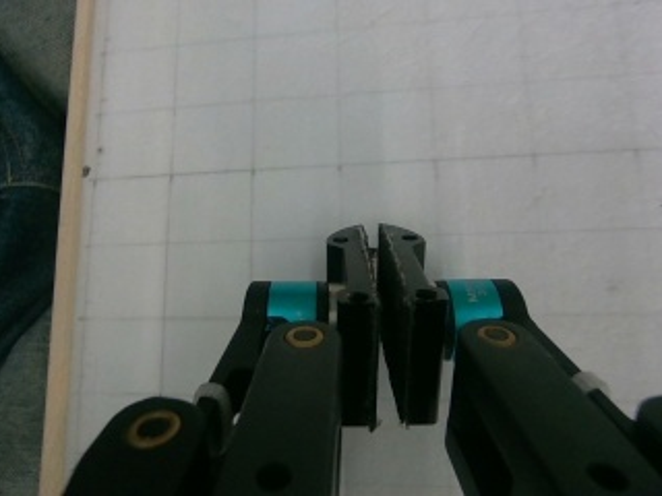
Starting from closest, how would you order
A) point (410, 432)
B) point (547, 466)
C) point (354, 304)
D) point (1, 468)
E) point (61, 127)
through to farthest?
point (547, 466)
point (354, 304)
point (410, 432)
point (1, 468)
point (61, 127)

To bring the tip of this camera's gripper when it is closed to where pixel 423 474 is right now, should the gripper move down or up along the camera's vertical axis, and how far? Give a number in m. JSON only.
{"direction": "down", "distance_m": 0.046}

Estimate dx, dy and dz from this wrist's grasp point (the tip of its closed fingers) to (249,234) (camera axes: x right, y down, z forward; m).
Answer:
(-0.029, -0.010, 0.006)

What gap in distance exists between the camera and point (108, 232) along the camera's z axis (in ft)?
0.405

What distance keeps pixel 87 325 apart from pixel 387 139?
3.71 inches

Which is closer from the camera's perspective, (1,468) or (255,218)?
(255,218)

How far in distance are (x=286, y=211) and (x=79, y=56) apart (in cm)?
8.3

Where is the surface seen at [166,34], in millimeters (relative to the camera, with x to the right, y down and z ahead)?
(-49, -63, 131)

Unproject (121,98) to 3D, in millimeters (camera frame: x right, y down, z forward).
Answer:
(-61, -44, 130)

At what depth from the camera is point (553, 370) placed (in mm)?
61

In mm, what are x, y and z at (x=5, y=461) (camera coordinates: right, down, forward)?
(-146, 96, 197)

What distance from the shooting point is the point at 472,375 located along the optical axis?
2.58 inches

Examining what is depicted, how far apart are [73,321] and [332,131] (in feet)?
0.285

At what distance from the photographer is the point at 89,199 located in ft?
0.412

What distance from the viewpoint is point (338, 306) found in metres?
0.078

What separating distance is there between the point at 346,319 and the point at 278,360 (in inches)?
0.69

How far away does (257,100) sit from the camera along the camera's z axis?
124 mm

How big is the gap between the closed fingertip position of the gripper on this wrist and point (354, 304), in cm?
3.6

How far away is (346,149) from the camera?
0.118 meters

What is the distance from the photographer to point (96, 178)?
0.126 meters

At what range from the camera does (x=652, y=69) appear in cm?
11.2

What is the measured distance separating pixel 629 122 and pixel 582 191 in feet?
0.069

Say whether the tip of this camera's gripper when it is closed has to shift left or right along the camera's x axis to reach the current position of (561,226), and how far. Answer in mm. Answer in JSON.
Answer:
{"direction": "right", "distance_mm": 48}

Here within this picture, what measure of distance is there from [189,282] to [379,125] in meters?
0.065

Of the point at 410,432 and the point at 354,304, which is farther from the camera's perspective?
the point at 410,432

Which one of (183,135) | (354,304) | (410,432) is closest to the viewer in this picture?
(354,304)
